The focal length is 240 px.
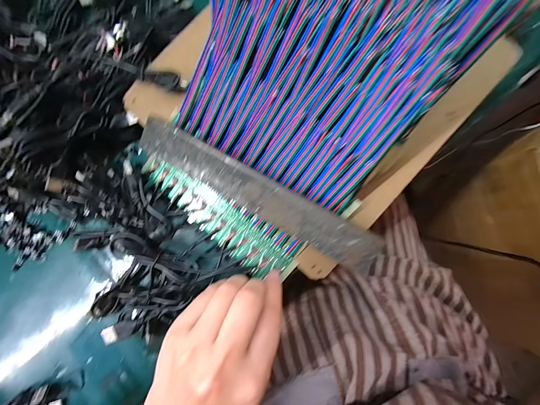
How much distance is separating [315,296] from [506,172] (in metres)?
0.455

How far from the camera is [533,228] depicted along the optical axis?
1.496 ft

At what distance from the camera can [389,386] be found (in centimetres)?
23.4

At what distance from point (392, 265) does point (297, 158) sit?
0.879 ft

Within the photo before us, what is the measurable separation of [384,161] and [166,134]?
18.3 cm

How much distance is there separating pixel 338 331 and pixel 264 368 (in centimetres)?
15.2

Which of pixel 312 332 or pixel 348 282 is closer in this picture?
pixel 312 332

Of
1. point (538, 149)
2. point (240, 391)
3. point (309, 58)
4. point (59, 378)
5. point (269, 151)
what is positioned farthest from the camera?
point (538, 149)

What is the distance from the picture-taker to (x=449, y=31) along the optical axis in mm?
132

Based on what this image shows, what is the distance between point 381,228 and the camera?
0.373 meters

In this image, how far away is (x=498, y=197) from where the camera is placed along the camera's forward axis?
49.7 centimetres

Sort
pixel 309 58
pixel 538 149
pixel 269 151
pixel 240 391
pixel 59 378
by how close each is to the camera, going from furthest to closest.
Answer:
1. pixel 538 149
2. pixel 59 378
3. pixel 269 151
4. pixel 309 58
5. pixel 240 391

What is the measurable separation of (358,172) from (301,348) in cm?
21.5

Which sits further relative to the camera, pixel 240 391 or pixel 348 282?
pixel 348 282

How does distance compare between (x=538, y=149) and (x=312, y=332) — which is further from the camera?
(x=538, y=149)

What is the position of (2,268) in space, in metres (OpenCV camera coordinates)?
(-0.285, 0.071, 0.258)

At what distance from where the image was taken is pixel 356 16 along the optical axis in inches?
5.74

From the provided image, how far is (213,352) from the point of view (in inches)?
5.28

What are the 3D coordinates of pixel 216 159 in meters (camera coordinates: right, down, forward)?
(-0.043, -0.034, 0.193)

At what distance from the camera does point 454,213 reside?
63.0 centimetres

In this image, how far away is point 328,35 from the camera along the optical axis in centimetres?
15.5

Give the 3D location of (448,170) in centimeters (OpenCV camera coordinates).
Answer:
(49.1, -8.7, 66.4)

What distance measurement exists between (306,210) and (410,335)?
19.5 centimetres
